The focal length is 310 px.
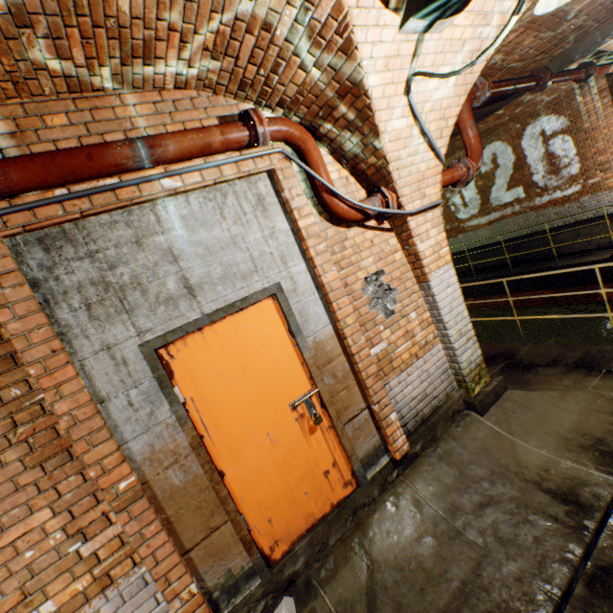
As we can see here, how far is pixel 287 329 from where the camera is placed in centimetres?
287

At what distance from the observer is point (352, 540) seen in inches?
112

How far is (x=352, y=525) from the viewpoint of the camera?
9.77ft

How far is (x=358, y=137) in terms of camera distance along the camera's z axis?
300 cm

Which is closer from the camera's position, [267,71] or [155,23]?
[155,23]

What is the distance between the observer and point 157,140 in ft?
7.64

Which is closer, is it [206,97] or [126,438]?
[126,438]

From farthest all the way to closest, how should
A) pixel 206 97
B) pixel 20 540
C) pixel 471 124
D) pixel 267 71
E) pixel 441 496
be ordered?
pixel 471 124
pixel 441 496
pixel 206 97
pixel 267 71
pixel 20 540

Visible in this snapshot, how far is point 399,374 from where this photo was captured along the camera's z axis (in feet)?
11.6

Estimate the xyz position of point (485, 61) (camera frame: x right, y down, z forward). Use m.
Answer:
(1.88, -2.58, 3.23)

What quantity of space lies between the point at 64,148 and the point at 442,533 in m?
4.33

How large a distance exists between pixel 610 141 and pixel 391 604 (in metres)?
12.1

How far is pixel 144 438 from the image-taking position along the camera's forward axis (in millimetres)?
2246

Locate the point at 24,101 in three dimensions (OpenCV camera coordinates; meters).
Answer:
(-1.96, -1.43, 2.13)

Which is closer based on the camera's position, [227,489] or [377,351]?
[227,489]

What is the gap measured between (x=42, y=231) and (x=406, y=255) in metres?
3.40

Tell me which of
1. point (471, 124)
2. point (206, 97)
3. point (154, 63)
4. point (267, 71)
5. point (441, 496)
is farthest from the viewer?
point (471, 124)

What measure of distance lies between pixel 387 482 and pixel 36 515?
9.61ft

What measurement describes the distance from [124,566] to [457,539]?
2710 mm

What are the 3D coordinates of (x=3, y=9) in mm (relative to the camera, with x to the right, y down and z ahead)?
(-1561, -1531, 1578)

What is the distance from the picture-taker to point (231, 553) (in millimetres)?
2471

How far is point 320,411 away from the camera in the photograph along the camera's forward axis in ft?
9.72

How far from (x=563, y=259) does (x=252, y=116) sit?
10.4 m
